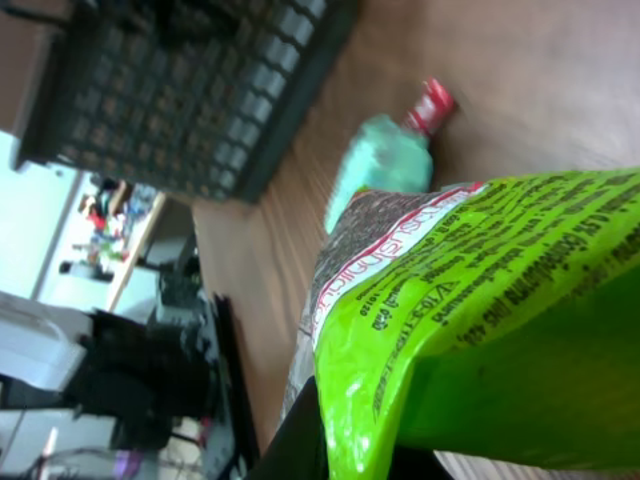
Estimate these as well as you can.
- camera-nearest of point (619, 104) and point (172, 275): point (619, 104)
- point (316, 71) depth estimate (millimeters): 558
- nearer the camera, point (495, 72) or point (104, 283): point (495, 72)
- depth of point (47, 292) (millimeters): 2471
